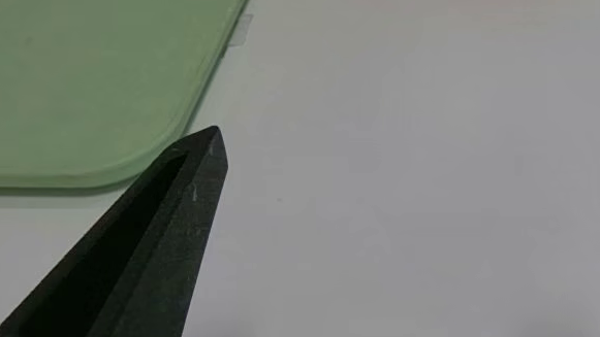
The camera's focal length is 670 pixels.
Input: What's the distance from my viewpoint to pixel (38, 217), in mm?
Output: roughly 271 millimetres
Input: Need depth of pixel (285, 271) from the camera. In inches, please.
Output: roughly 9.1 inches
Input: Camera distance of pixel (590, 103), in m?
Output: roughly 0.280 metres
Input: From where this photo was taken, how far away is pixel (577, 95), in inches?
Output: roughly 11.2 inches
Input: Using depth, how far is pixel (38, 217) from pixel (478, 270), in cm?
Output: roughly 16.4 centimetres
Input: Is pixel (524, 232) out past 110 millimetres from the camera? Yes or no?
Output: yes
